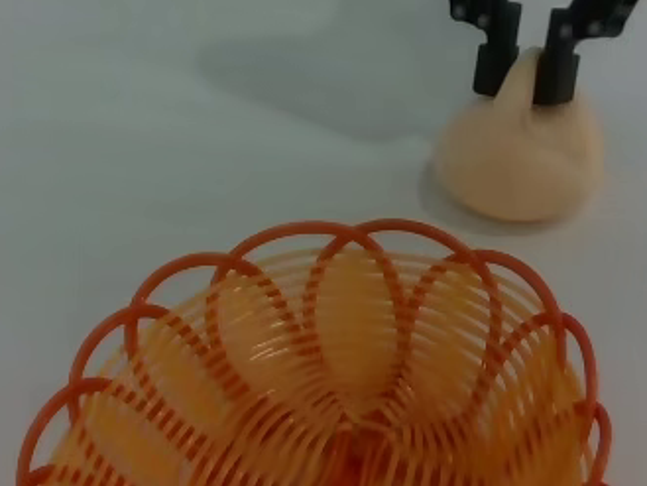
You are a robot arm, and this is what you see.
Tell me the distance from the camera to the spot at pixel 368,325. Tell me briefly.
Close to 34.3 centimeters.
What distance separates the pastry at 522,162 from the camera? Tell me briefly.
Somewhere near 42.2 centimeters.
distance from camera to the spot at pixel 166,425? Tell me briefly.
Roughly 31.5 centimeters from the viewpoint.
Need the farther of the spot at pixel 52,18 and the spot at pixel 54,388 from the camera. Tell me briefly.
I'd go with the spot at pixel 52,18.
Could you estimate how far the spot at pixel 555,368 is from the camera? Tell me briefly.
Depth: 31.7 centimeters.
what depth is the spot at pixel 256,298 at
Tell me briefly.
About 33.7 centimeters.
